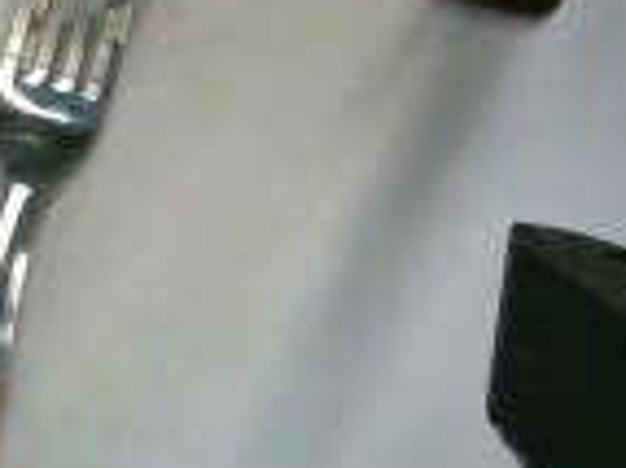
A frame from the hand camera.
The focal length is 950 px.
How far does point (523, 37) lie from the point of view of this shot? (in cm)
About 24.4 cm
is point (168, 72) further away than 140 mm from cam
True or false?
True
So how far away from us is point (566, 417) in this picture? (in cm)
About 9.6 cm
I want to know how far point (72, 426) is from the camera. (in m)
About 0.182 m
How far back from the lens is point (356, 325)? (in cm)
About 20.8 cm
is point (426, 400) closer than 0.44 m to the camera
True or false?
True
